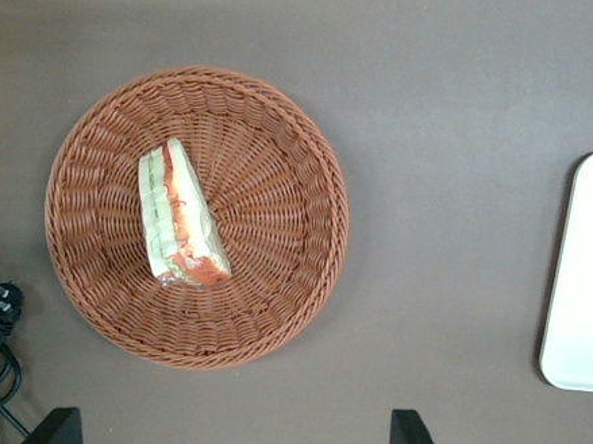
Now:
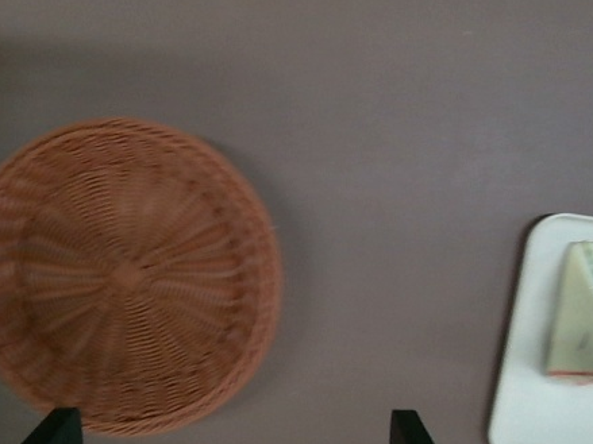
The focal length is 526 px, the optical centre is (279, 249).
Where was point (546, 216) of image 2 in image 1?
[592, 153]
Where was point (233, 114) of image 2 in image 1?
[295, 63]
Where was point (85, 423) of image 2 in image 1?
[167, 358]
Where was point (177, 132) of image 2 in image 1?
[251, 78]
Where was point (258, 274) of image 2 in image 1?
[324, 214]
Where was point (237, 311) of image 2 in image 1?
[303, 250]
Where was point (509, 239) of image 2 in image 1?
[558, 177]
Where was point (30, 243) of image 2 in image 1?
[107, 191]
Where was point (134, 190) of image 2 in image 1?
[204, 138]
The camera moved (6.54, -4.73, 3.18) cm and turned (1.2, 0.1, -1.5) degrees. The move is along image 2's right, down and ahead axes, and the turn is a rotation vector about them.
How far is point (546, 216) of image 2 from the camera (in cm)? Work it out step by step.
Match in image 1: (592, 153)
Lens distortion: small
Without the rotation = (592, 153) rotated by (-1.2, -0.1, 1.5) degrees = (592, 173)
Disparity in x = 592 - 546 = 46 px
Pixels from centre = 592 - 279 = 313 px
Depth = (focal length × move right - pixels from centre × move ahead) / disparity = (526 × 6.54 - 313 × 3.18) / 46 = (3440.04 - 995.34) / 46 = 2444.7 / 46 = 53.1 cm
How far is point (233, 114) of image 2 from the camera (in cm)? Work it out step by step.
Match in image 1: (295, 63)
Lens distortion: small
Without the rotation = (295, 63) rotated by (-1.2, -0.1, 1.5) degrees = (299, 76)
Disparity in x = 299 - 233 = 66 px
Pixels from centre = 299 - 279 = 20 px
Depth = (focal length × move right - pixels from centre × move ahead) / disparity = (526 × 6.54 - 20 × 3.18) / 66 = (3440.04 - 63.6) / 66 = 3376.44 / 66 = 51.2 cm
